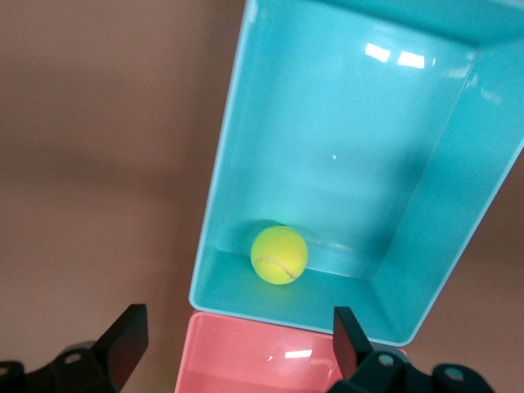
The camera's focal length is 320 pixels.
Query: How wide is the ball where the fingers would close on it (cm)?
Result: 6.4
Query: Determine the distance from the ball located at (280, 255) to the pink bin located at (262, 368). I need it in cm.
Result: 24.7
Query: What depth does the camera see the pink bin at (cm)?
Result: 48.6
